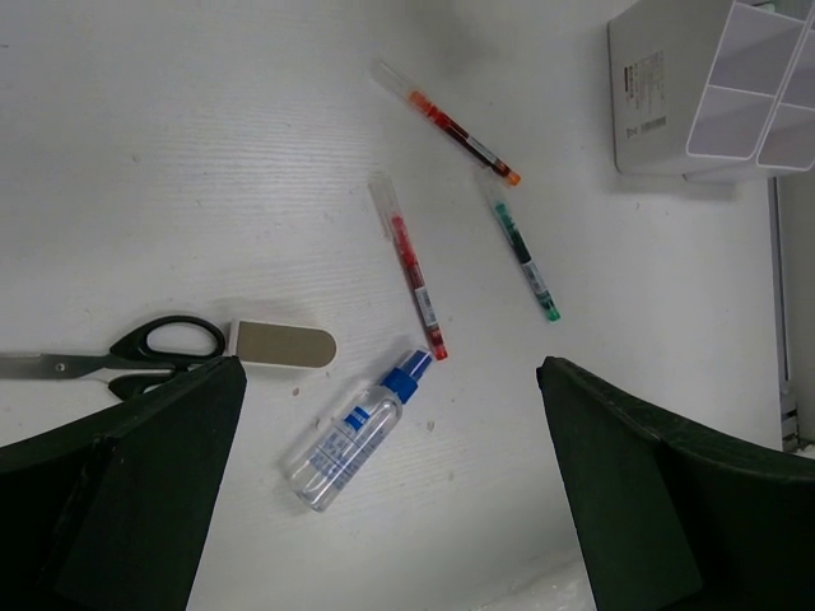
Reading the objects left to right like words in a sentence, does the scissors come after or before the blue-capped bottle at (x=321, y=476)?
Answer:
before
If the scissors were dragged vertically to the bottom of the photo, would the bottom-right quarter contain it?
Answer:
no
